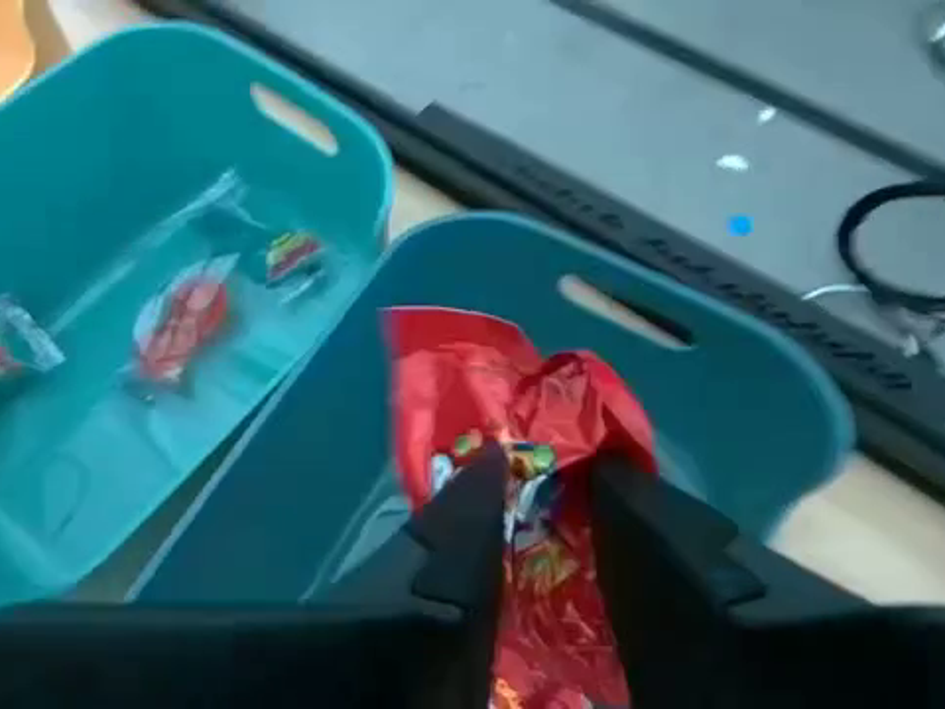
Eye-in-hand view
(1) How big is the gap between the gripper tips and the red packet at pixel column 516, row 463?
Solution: roughly 1.0 cm
